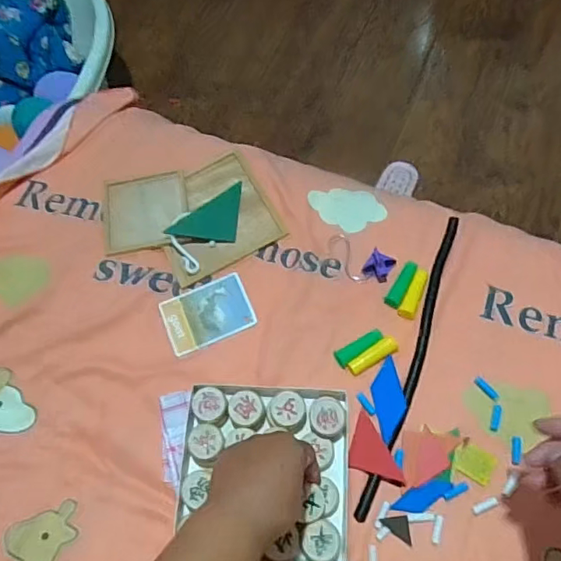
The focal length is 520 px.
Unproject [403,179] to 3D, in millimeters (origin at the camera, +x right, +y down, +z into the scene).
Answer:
(276, -227, 1173)

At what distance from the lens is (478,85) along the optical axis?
132.0 cm

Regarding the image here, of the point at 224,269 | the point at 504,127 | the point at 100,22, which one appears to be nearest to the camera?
the point at 224,269

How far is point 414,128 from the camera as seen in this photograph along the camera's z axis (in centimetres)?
127.2

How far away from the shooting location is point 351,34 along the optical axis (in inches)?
56.71

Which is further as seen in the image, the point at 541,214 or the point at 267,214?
the point at 541,214

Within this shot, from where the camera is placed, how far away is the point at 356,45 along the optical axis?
1425 millimetres

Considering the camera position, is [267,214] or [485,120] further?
[485,120]

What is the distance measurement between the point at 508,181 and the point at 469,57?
39.7 centimetres

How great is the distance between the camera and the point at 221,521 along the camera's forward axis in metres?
0.352

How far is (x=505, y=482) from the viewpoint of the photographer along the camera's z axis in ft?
1.666

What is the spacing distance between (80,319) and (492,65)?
1230 millimetres

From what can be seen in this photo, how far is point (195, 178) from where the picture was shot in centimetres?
67.1

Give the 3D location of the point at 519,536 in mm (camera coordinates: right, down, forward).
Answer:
(225, 241, 491)

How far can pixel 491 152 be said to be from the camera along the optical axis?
123.3 centimetres

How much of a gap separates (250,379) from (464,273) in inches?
10.83

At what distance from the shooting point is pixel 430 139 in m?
1.255

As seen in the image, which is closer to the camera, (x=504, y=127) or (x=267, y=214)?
(x=267, y=214)

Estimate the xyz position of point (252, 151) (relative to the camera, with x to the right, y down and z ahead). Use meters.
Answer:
(-0.037, -0.170, 0.686)

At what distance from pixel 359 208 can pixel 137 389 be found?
1.108 feet

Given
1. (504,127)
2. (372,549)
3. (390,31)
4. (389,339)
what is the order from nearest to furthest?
1. (372,549)
2. (389,339)
3. (504,127)
4. (390,31)

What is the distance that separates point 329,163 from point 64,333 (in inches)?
31.34

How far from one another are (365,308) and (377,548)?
0.245 metres
